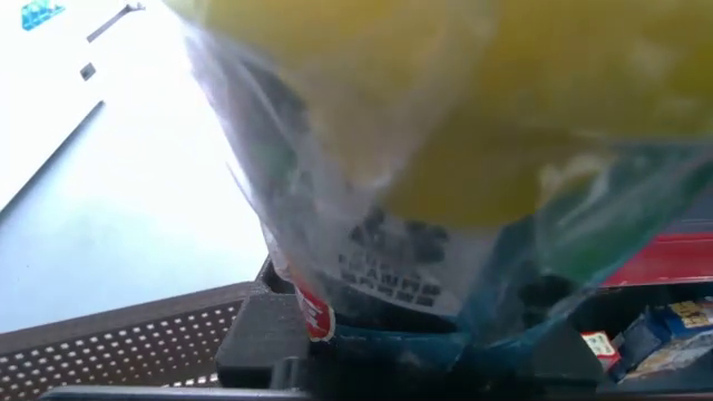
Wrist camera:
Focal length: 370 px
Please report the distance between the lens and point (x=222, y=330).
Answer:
Roughly 31.8 cm.
